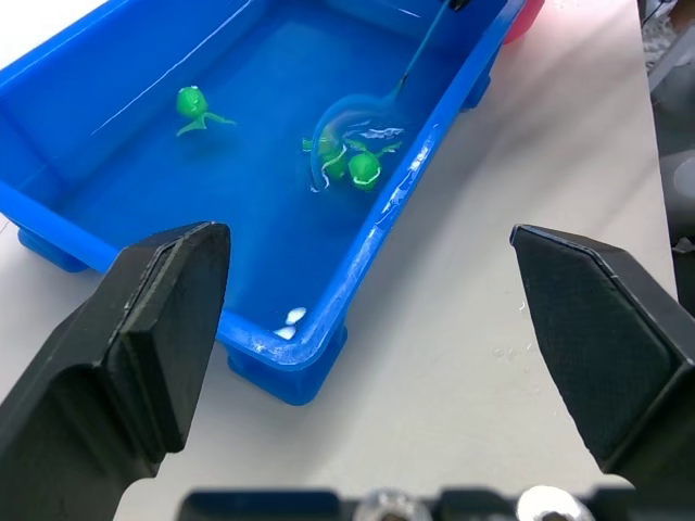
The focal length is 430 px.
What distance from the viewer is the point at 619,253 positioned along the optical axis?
0.237ft

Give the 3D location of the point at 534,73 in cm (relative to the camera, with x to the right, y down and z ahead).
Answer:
(15.4, -15.6, 35.0)

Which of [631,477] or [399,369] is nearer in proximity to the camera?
[631,477]

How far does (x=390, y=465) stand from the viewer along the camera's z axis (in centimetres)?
19.5

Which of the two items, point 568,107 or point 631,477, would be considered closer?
point 631,477

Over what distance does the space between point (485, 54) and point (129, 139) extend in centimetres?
21.4

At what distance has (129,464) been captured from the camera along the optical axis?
0.064 meters

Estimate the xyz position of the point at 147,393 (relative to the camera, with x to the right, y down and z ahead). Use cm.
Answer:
(-2.9, 1.9, 6.2)

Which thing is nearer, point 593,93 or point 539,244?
point 539,244

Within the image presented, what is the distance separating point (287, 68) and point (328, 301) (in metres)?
0.212

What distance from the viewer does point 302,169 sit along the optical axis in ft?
0.852

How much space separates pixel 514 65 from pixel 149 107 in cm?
28.4

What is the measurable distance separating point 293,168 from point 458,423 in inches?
6.63

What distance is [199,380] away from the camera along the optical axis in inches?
3.00

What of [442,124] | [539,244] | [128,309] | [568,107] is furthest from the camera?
[568,107]

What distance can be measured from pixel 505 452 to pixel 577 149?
0.739ft

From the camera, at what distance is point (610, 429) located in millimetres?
67

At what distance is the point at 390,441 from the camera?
0.200 m

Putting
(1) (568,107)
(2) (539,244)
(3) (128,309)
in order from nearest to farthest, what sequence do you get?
(3) (128,309)
(2) (539,244)
(1) (568,107)

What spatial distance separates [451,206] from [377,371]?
11.7cm

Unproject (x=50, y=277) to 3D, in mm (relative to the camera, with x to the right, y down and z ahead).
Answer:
(-161, 8, 228)

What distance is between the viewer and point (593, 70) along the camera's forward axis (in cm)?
36.0

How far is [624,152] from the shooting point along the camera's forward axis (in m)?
0.313
